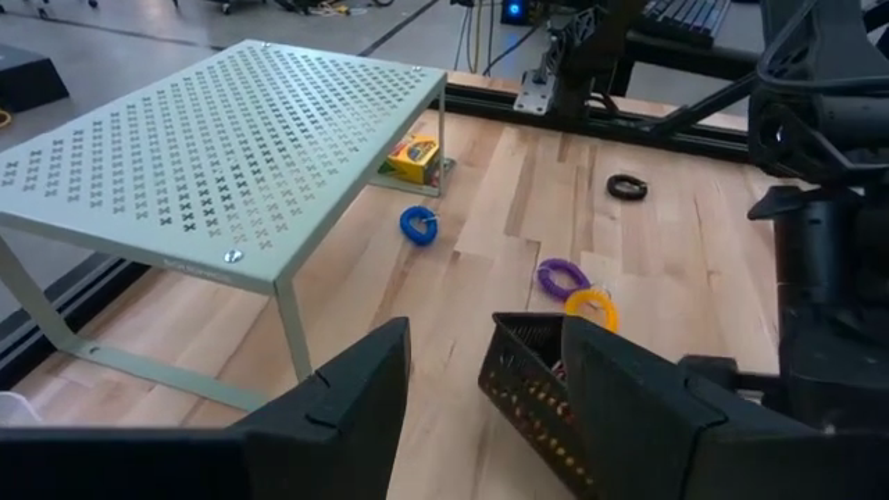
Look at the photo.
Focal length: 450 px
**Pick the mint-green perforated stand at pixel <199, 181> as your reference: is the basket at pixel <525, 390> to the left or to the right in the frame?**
right

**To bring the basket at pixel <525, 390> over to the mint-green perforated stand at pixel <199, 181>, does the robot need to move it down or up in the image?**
up

